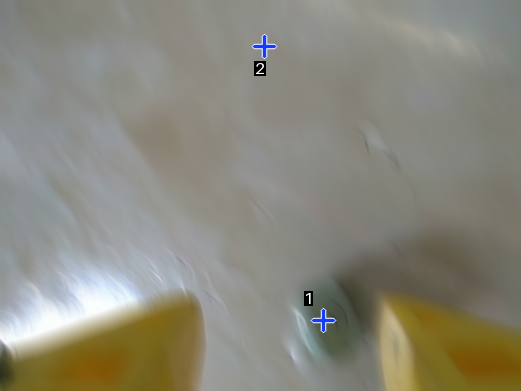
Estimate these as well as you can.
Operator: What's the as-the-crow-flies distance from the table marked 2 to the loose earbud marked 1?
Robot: About 7.5 cm
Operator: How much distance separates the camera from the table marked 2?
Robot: About 12.2 cm
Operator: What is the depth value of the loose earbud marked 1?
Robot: About 11.6 cm
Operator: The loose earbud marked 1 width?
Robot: About 1.6 cm
